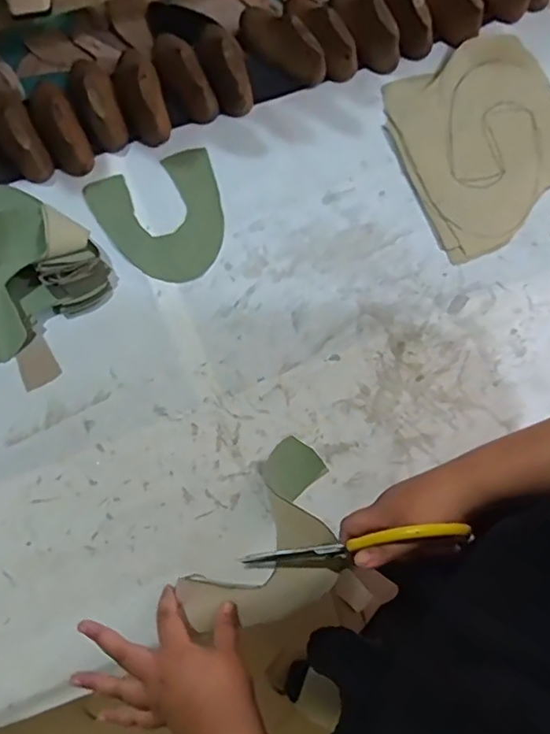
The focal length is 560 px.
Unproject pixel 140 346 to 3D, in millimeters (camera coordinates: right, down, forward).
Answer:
(-151, -20, 637)

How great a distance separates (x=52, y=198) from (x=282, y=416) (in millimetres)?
388

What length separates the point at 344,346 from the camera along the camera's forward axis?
0.646 metres

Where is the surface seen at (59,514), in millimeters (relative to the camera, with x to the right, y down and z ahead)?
(-225, 155, 565)

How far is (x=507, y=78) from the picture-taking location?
0.762 meters

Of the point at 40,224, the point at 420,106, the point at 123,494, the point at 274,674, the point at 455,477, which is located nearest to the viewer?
the point at 455,477

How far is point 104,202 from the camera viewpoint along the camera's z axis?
2.319 feet

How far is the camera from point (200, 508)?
0.571 m

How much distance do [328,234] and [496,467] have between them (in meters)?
0.356

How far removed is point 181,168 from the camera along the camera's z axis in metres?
0.730

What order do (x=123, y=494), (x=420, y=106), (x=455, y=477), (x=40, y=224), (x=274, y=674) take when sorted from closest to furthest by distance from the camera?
(x=455, y=477), (x=123, y=494), (x=40, y=224), (x=420, y=106), (x=274, y=674)

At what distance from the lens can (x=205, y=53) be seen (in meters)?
0.758

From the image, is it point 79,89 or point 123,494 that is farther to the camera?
point 79,89

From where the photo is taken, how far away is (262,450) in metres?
0.595

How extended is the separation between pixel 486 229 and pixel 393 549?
41.5cm

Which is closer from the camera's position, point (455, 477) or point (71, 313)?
point (455, 477)

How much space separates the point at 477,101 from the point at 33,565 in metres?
0.744

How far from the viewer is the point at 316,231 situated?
2.294 ft

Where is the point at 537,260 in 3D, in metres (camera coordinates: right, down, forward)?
(0.303, -0.118, 0.686)

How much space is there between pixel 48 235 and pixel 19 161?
148mm

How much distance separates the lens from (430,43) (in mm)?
774

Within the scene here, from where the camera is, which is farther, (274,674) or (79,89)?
(274,674)

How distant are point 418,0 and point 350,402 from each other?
502 millimetres
